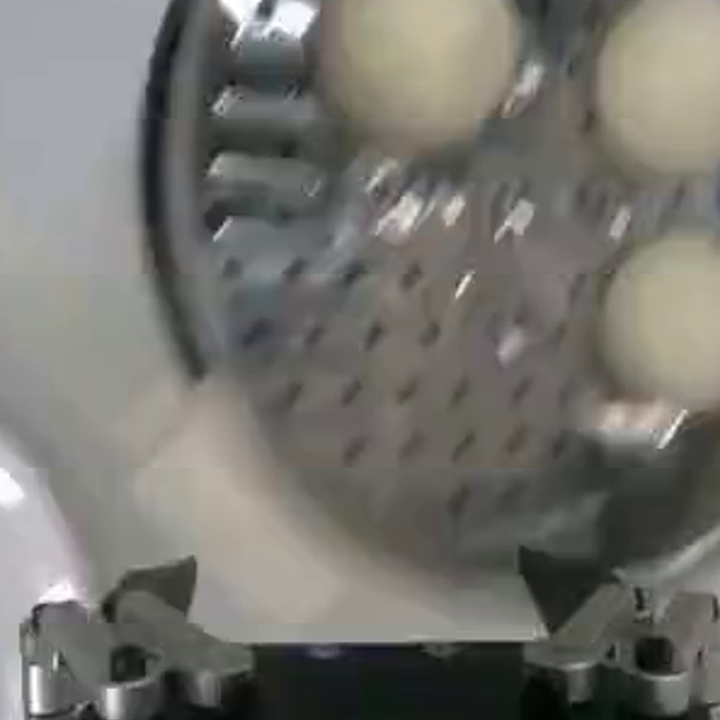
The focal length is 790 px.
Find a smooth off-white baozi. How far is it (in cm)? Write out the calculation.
Pixel: (420, 15)
Edge pixels: (318, 40), (520, 40)
Span in the image = 520 − 318 = 202 px
Real span ≈ 7.1 cm
Distance = focal length × real span / span in the image = 790 × 7.1 / 202 = 27.8 cm
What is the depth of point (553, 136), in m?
0.329
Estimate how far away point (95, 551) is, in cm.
43.2
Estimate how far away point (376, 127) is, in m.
0.286
